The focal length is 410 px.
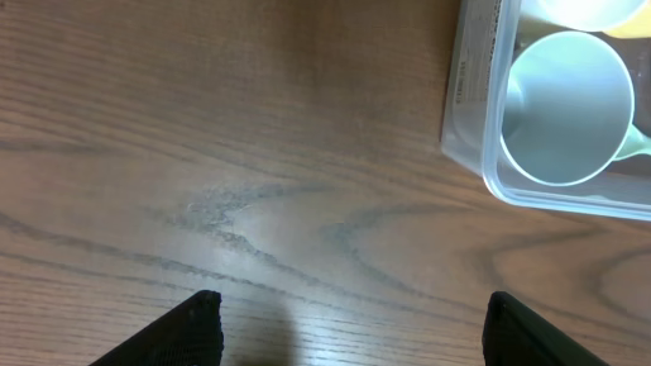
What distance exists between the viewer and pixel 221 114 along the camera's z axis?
27.2cm

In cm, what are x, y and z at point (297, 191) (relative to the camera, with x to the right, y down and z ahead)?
(-1.9, 0.6, 28.6)

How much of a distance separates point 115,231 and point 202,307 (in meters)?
0.22

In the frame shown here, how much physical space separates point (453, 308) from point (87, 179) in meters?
0.27

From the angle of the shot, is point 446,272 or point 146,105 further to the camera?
point 446,272

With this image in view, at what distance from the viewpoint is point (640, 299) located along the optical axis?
12.81 inches

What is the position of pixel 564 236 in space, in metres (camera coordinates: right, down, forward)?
(0.185, 0.041, 0.309)

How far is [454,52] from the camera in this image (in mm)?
270

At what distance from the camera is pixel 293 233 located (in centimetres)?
29.1

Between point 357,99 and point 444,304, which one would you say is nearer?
point 357,99

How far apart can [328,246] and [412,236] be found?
2.45 inches

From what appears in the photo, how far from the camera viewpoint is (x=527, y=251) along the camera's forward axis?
30.9 centimetres

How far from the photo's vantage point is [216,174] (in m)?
0.28

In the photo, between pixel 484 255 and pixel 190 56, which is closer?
pixel 190 56

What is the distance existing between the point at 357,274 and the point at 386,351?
0.222 ft

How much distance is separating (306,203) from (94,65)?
0.526 feet

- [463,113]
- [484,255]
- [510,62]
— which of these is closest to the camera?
[510,62]

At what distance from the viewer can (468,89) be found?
22.8cm

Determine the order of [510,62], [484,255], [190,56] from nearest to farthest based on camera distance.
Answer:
[510,62]
[190,56]
[484,255]

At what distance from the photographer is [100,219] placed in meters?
0.28

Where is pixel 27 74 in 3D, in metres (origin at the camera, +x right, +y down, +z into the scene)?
(-0.184, -0.067, 0.258)

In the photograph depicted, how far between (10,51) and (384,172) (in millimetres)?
247

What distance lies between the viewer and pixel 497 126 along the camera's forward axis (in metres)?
0.19
